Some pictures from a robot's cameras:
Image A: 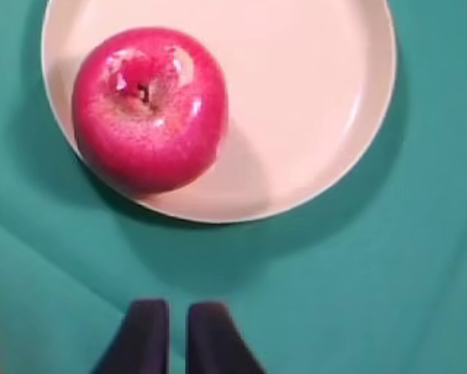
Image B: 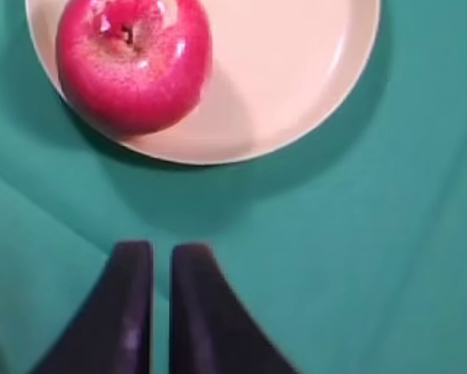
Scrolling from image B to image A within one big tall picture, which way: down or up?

up

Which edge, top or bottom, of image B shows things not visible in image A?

bottom

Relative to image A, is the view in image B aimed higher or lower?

lower

